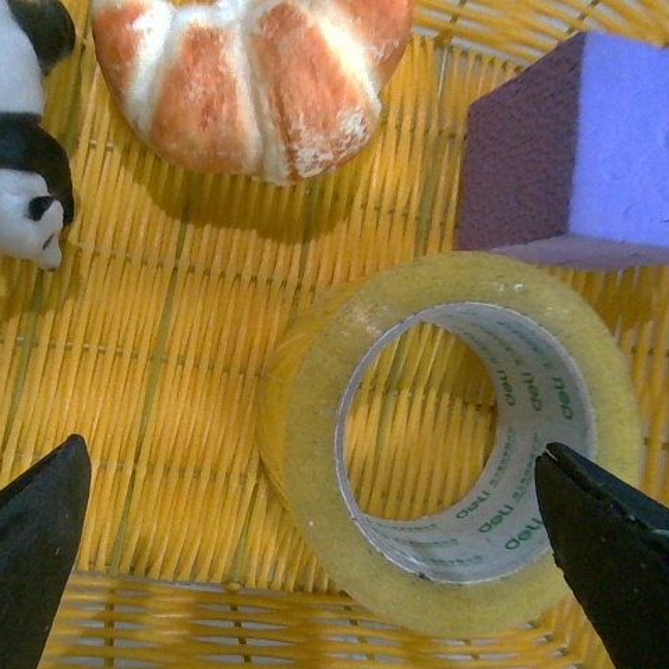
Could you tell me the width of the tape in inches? 4.4 inches
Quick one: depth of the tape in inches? 6.4 inches
